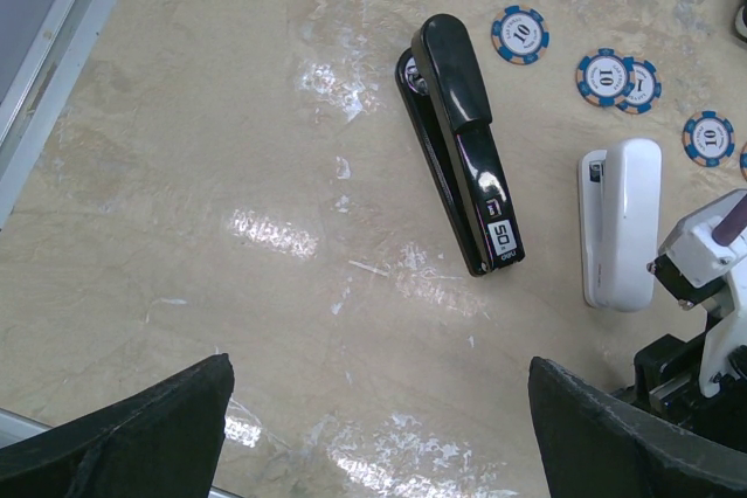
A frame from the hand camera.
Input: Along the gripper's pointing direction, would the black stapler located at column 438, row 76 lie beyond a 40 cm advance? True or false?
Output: False
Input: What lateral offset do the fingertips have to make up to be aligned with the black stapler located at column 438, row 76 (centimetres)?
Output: 2.5 cm right
